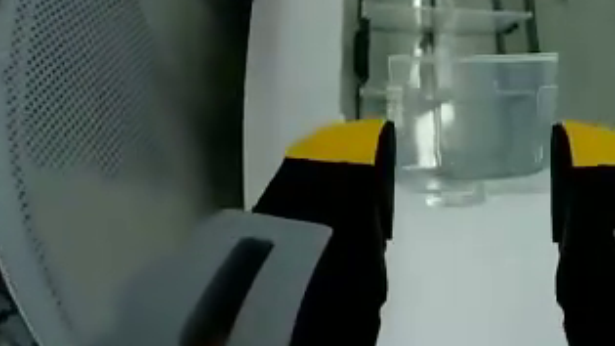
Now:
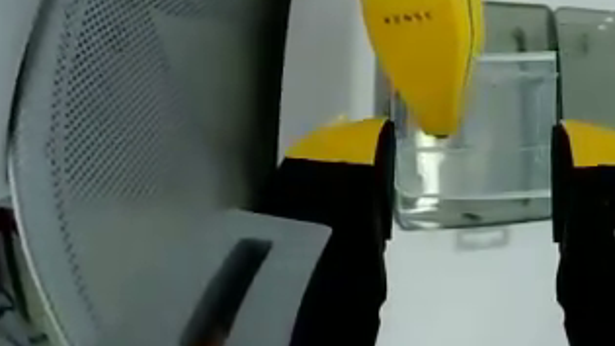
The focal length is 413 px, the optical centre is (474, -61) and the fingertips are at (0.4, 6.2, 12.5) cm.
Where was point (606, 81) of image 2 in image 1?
[586, 27]
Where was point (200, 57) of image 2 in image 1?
[166, 13]
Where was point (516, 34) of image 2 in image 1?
out of view
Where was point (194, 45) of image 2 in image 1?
[161, 0]
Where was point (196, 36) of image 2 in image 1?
out of view
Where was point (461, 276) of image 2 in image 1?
[452, 248]
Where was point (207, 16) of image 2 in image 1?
out of view
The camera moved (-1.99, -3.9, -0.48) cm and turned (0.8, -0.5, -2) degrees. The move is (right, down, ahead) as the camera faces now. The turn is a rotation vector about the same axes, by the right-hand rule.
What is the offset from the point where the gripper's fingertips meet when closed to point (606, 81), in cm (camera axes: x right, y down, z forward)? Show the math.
In image 1: (586, 27)
Lens distortion: too large to triangulate
Estimated depth ≈ 31.1 cm
Right of the camera ≈ 10.7 cm
Down from the camera ≈ 11.5 cm
Offset = (right, down, depth) - fingertips = (10.7, 11.5, 31.1) - (0.4, 6.2, 12.5) = (10.3, 5.3, 18.6) cm
If I closed now, would that point be between the fingertips? no
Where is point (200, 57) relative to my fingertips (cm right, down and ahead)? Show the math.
In image 1: (166, 13)
Lens distortion: too large to triangulate
Estimated depth ≈ 22.1 cm
Right of the camera ≈ -18.1 cm
Down from the camera ≈ 7.8 cm
Offset = (right, down, depth) - fingertips = (-18.1, 7.8, 22.1) - (0.4, 6.2, 12.5) = (-18.5, 1.6, 9.6) cm
If I closed now, would that point be between the fingertips? no
